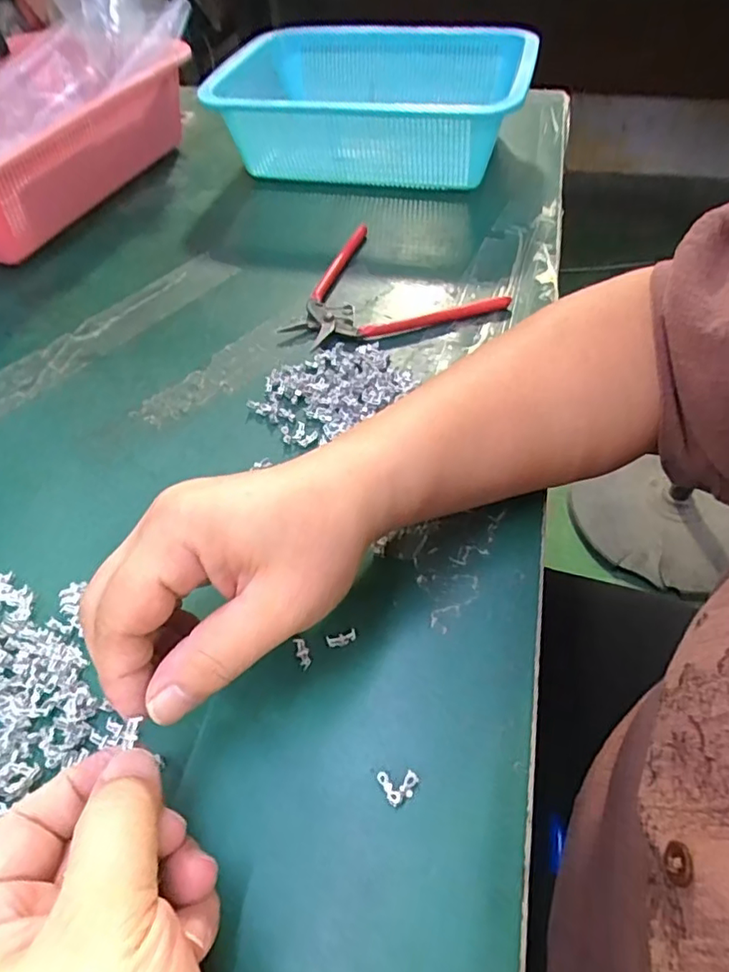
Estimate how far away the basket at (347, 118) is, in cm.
52.1
